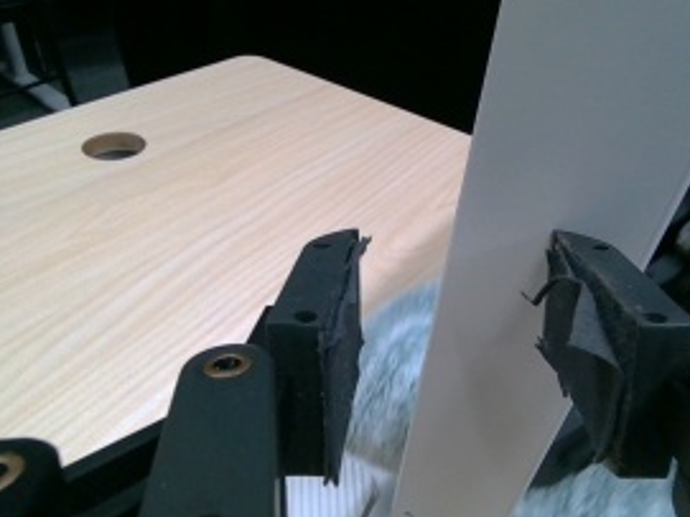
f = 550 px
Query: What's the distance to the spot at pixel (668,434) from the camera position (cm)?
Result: 7.1 centimeters.
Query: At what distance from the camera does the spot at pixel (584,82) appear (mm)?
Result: 86 millimeters.
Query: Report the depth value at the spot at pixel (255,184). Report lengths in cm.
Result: 45.4 centimeters.
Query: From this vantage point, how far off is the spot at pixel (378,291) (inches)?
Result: 14.3 inches.
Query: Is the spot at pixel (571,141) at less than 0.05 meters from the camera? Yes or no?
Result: No.
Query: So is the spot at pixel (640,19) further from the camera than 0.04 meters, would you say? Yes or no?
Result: Yes.
